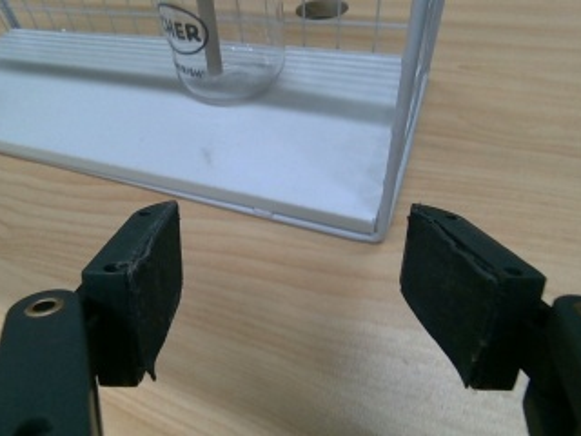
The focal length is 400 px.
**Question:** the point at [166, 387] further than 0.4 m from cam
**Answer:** No.

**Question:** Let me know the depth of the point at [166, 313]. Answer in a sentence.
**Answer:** That's 0.086 m.

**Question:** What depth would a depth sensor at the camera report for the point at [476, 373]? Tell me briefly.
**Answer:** 0.078 m from the camera.

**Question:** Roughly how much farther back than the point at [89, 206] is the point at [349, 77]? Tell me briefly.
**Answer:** 0.039 m farther.

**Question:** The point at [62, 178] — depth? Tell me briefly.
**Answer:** Somewhere near 0.235 m.

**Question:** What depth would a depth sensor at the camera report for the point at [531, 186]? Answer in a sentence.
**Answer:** I'd say 0.208 m.

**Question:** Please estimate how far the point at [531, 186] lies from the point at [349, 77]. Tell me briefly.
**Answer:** Roughly 0.122 m.

